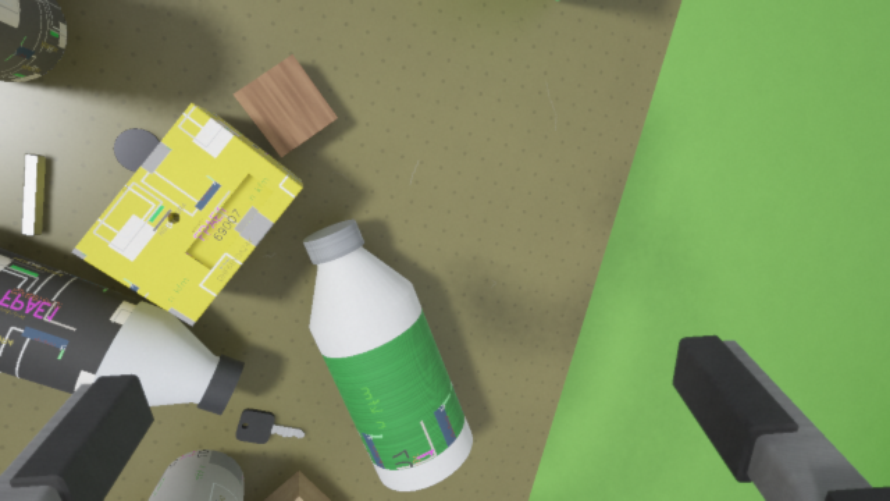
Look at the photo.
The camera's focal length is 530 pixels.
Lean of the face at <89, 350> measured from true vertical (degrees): 75
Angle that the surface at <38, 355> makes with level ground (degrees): 7
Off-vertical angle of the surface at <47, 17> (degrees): 0
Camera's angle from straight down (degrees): 19
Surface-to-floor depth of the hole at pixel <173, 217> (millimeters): 9
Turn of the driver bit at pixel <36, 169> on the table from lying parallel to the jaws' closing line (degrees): 77
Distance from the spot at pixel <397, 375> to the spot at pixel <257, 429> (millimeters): 108
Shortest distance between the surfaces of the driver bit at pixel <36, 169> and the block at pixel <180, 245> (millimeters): 34
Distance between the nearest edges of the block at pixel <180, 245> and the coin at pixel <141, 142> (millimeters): 5
